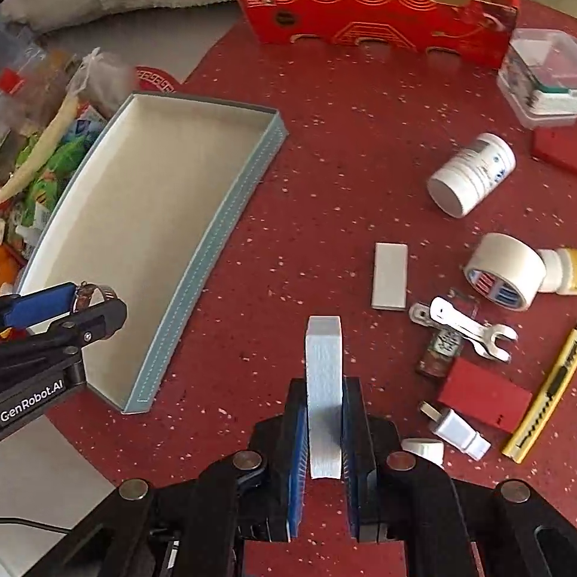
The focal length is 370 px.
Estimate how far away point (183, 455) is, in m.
0.270
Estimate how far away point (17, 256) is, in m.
0.554
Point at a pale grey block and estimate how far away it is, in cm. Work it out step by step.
Location: (324, 358)
Edges: (307, 398), (343, 397)
Apparent size = sqrt((343 - 307)^2 + (398 - 397)^2) = 36 px
True size ≈ 1.0 cm
Depth = focal length * true size / apparent size = 370 * 1.0 / 36 = 10.3 cm
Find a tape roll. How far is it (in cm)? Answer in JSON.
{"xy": [505, 268], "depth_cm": 21.6}
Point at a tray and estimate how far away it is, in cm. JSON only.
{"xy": [131, 220], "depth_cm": 33.0}
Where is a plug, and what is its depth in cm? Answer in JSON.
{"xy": [457, 427], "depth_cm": 21.8}
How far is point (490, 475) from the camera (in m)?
0.231
